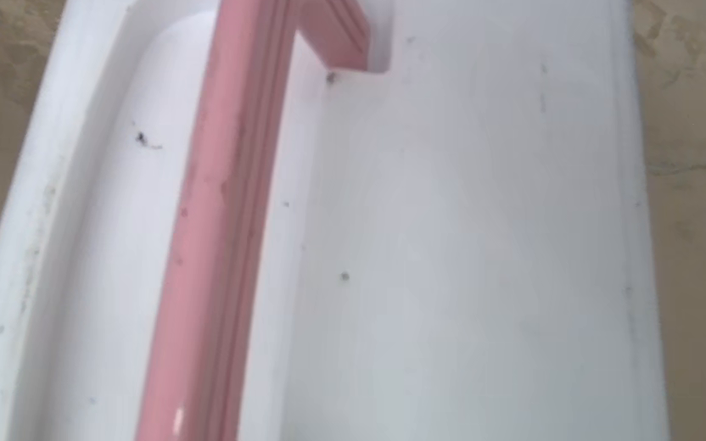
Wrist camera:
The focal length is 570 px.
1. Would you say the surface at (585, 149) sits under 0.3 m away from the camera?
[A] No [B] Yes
B
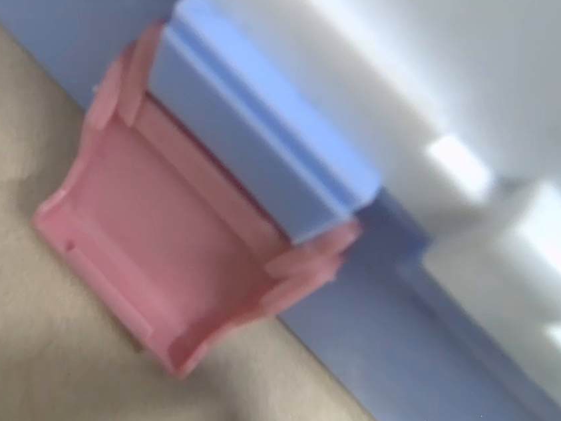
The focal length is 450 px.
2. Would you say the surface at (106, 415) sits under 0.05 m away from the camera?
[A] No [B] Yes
A
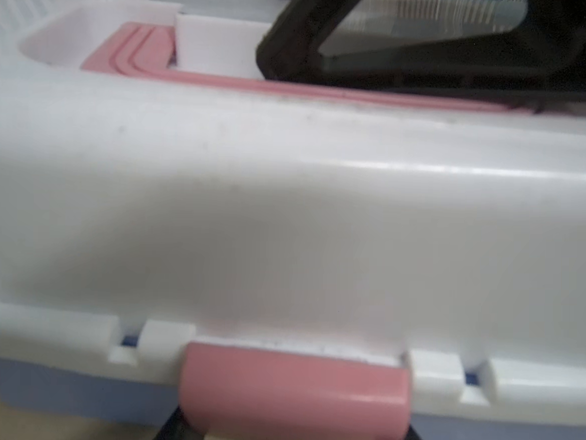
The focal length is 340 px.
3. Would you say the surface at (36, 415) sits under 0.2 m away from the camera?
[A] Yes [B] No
A
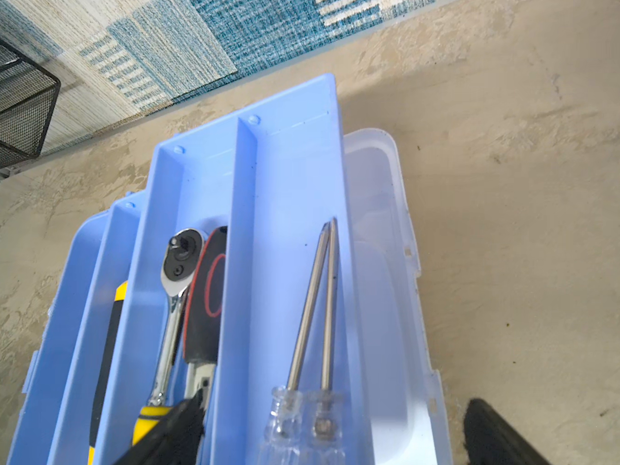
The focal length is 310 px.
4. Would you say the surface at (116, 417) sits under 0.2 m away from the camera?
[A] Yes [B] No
A
